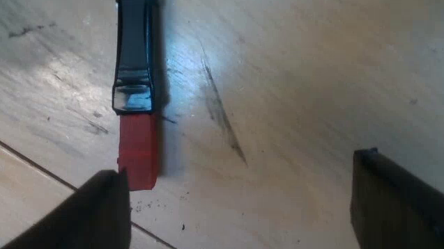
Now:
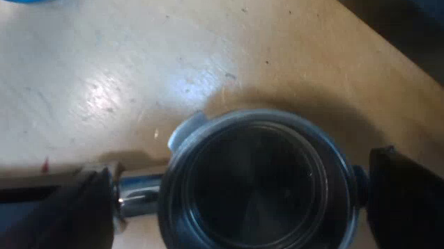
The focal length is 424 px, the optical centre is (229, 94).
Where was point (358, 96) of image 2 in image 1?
out of view
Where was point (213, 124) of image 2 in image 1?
out of view
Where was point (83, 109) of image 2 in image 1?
out of view
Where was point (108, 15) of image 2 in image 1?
out of view
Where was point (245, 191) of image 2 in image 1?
out of view
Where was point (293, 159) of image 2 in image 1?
out of view
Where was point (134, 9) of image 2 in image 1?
out of view
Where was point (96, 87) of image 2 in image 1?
out of view
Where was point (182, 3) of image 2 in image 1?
out of view
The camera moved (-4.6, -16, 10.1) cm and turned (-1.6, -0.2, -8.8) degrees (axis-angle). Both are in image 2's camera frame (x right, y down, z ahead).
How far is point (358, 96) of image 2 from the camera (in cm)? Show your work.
In image 1: out of view, so can't triangulate
Estimated depth ≈ 15.8 cm
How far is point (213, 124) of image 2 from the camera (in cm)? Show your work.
In image 1: out of view, so can't triangulate
Estimated depth ≈ 13.2 cm
